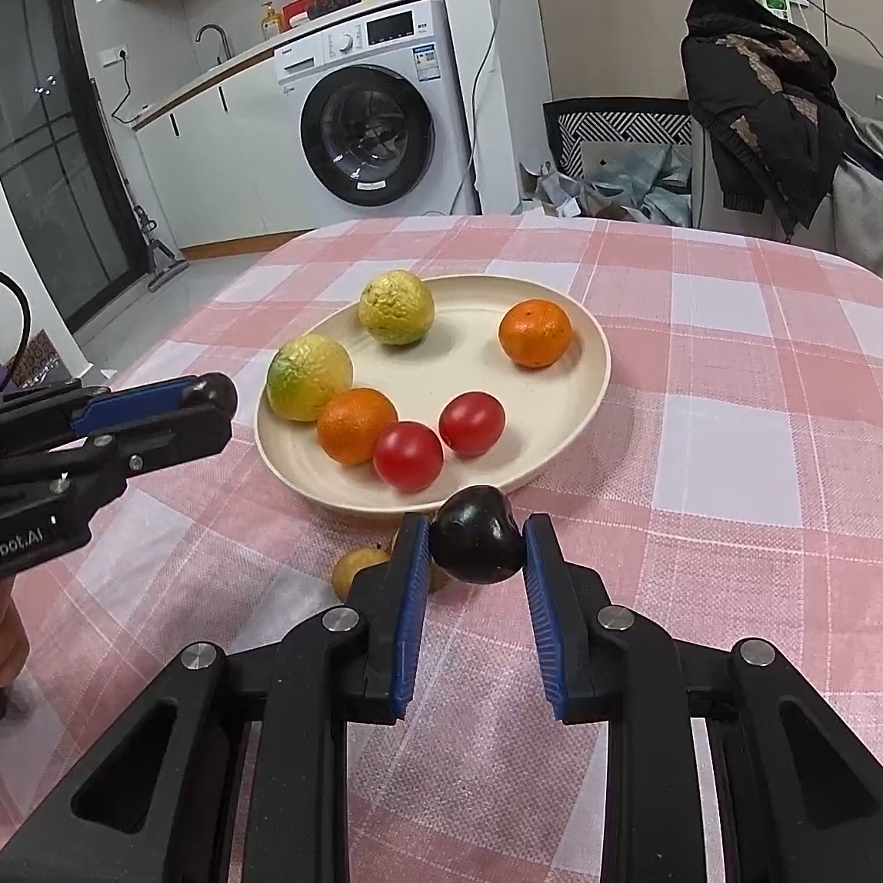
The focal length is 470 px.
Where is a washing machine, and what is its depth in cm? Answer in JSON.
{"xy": [373, 89], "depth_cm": 109.6}
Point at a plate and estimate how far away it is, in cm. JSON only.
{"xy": [552, 405], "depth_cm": 24.5}
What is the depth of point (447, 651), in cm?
16.1
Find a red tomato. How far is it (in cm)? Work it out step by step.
Location: (471, 422)
Edge pixels: (449, 446), (496, 399)
Size in pixels = sqrt((496 - 449)^2 + (446 - 399)^2) = 66 px
Actual size ≈ 3.0 cm
Distance = focal length * actual size / size in pixels = 470 * 3.0 / 66 = 21.4 cm
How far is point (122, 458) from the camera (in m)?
0.120
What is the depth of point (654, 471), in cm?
20.7
